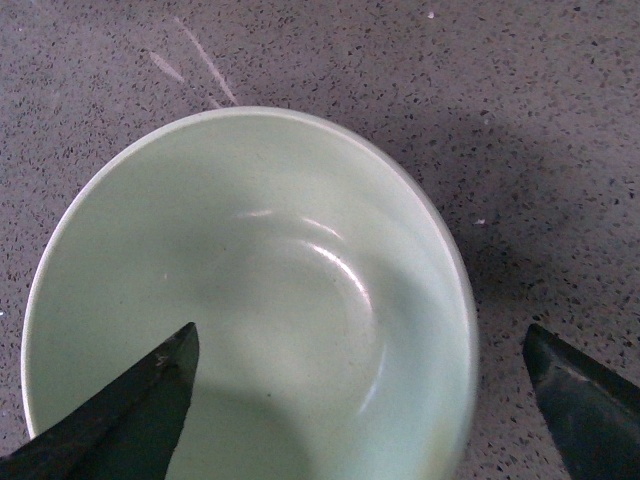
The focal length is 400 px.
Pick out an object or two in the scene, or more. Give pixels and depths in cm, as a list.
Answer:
- green bowl (250, 309): 16.6 cm

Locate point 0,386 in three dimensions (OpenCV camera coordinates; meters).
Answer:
(-0.169, 0.075, 0.208)

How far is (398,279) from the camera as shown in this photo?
136 millimetres

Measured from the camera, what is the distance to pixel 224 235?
160 millimetres

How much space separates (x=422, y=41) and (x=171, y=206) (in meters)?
0.133

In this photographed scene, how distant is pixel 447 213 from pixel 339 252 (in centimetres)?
5.0

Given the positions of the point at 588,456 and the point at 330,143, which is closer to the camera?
the point at 588,456

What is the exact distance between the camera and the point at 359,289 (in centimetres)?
15.6

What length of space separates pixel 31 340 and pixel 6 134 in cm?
18.3

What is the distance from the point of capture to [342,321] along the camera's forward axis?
0.159m

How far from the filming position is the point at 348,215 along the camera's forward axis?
142 mm

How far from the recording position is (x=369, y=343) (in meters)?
0.152

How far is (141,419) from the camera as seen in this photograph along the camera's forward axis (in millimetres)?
74

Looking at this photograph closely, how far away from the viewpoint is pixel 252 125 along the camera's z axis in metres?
0.111

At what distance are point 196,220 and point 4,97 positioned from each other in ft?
0.624

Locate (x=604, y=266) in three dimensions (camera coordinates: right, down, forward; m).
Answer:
(0.108, 0.008, 0.150)

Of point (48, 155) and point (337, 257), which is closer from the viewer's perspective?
point (337, 257)
